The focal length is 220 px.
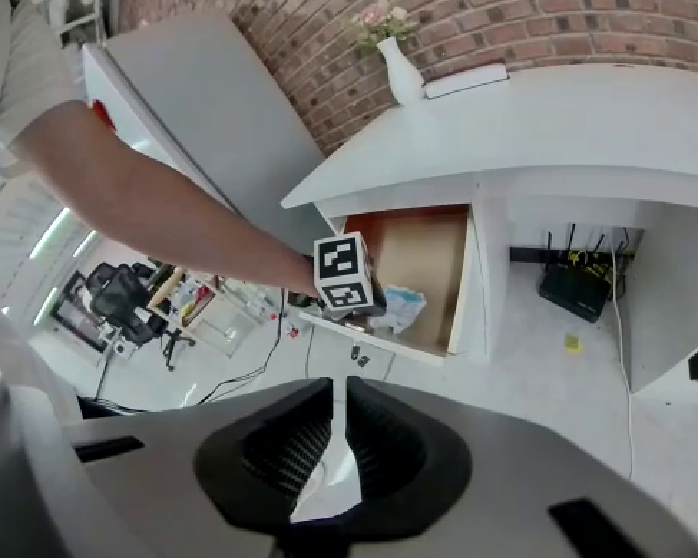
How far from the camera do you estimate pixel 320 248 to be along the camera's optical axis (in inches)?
9.34

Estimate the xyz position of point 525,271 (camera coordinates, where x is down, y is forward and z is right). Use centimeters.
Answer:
(-2.4, 82.1, 78.2)

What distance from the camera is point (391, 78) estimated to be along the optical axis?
51.9 cm

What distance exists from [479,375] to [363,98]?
1134 millimetres

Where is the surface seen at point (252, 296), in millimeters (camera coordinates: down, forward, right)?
(117, 1340, -628)

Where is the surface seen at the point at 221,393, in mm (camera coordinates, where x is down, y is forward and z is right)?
(847, 1331, -913)

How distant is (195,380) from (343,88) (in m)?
2.323

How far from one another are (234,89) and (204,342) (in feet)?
5.206

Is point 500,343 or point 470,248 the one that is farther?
point 500,343

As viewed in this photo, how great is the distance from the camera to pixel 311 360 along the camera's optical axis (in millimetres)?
1139

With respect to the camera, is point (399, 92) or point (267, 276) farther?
point (399, 92)

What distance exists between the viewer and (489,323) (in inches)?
18.70

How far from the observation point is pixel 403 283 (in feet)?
1.596

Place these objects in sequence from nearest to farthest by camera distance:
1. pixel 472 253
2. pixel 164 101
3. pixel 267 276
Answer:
1. pixel 267 276
2. pixel 472 253
3. pixel 164 101

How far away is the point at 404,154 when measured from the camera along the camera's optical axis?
291 mm

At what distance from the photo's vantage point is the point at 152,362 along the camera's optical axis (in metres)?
2.269

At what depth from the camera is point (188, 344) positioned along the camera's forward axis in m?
2.025

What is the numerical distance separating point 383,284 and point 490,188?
33.3 centimetres

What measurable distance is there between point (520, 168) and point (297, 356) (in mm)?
1271

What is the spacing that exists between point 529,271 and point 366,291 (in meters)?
0.971

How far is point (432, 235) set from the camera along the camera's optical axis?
468 mm

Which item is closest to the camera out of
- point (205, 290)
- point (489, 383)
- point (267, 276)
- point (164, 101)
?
point (267, 276)

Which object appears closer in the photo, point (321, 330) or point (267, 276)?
point (267, 276)
